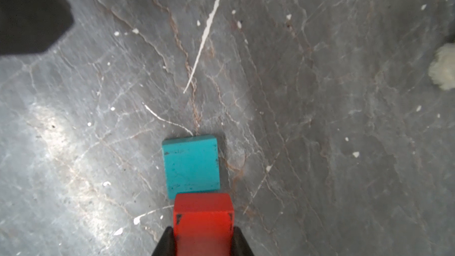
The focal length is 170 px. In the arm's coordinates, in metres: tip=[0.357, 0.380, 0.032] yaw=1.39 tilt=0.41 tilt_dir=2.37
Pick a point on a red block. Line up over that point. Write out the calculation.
Red block: at (203, 219)
Going straight down, the gripper lands at: (206, 234)
Offset right in the image ≈ -0.005 m
Offset up in the image ≈ 0.015 m
Image right, in the arm's axes = (cos(yaw), sin(yaw)) = (cos(1.39), sin(1.39)) = (0.180, 0.984)
Image up, in the arm's axes = (-sin(yaw), cos(yaw)) = (-0.984, 0.180)
Move = offset right * image right + offset up * image up = -0.005 * (0.180, 0.984) + 0.015 * (-0.984, 0.180) = (-0.016, -0.002) m
New position = tip + move = (0.357, 0.380) + (-0.016, -0.002) = (0.341, 0.378) m
Distance to move = sqrt((-0.016)^2 + (-0.002)^2) = 0.016 m
Lined up before moving (within 0.02 m)? 0.016 < 0.02, so yes
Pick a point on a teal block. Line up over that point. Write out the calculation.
Teal block: at (191, 166)
Going straight down, the gripper lands at: (206, 234)
Offset right in the image ≈ -0.007 m
Offset up in the image ≈ 0.035 m
Image right, in the arm's axes = (cos(yaw), sin(yaw)) = (cos(1.39), sin(1.39)) = (0.180, 0.984)
Image up, in the arm's axes = (-sin(yaw), cos(yaw)) = (-0.984, 0.180)
Move = offset right * image right + offset up * image up = -0.007 * (0.180, 0.984) + 0.035 * (-0.984, 0.180) = (-0.036, -0.001) m
New position = tip + move = (0.357, 0.380) + (-0.036, -0.001) = (0.321, 0.379) m
Distance to move = sqrt((-0.036)^2 + (-0.001)^2) = 0.036 m
Lined up before moving (within 0.02 m)? 0.036 >= 0.02, so no
